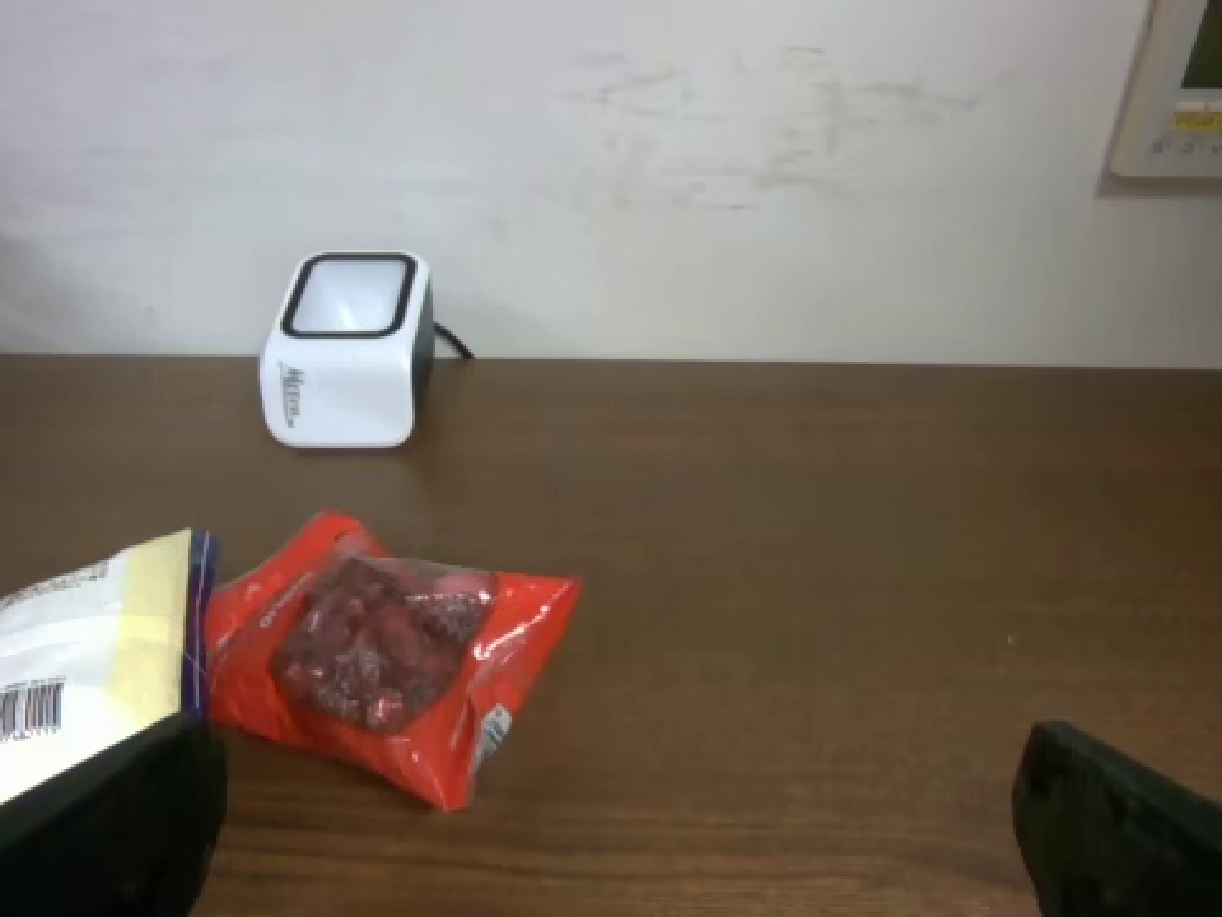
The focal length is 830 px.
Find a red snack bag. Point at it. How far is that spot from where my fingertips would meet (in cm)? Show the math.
Where the fingertips would meet: pixel (614, 759), depth ≈ 9.5 cm
Red snack bag: pixel (378, 650), depth ≈ 29.3 cm
Forward = object depth − fingertip depth = 29.3 − 9.5 = 19.8 cm
Right of the fingertips ≈ -8.4 cm
Down from the fingertips ≈ 3.4 cm
Total distance = √(forward² + right² + down²) = √(19.8² + (-8.4)² + 3.4²) = 21.8 cm
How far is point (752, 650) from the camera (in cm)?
35.2
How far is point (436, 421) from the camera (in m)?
0.537
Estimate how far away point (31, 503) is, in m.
0.448
